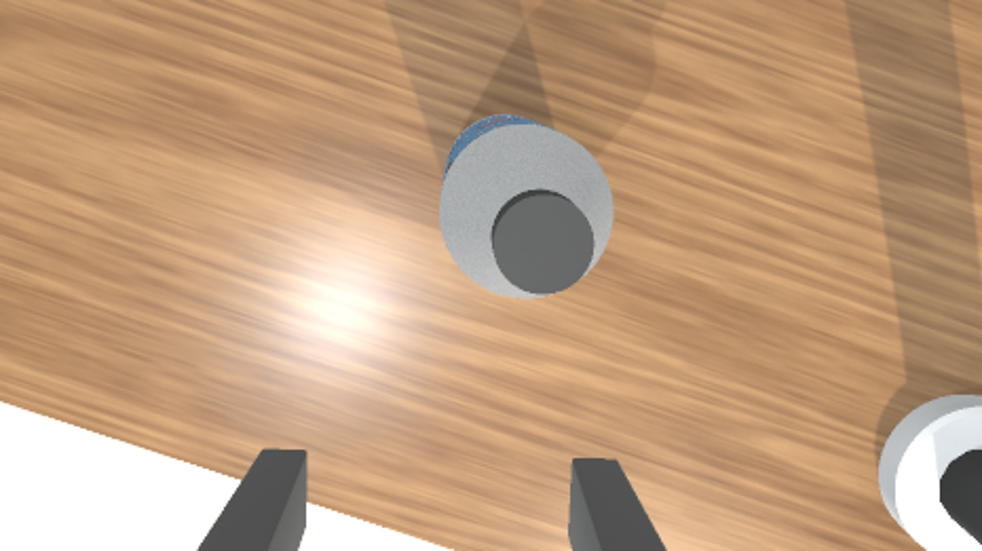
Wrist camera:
Operator: How far forward is the bottle, measured from the fingertips along where the gripper points in cm? Roughly is fine. Number only.
Robot: 11
Operator: does the surface at <826, 326> fall within 20 cm of gripper tips
Robot: No
Operator: Using the camera on the wrist, should the hand be nudged up or down to point right at the bottle?
Robot: up
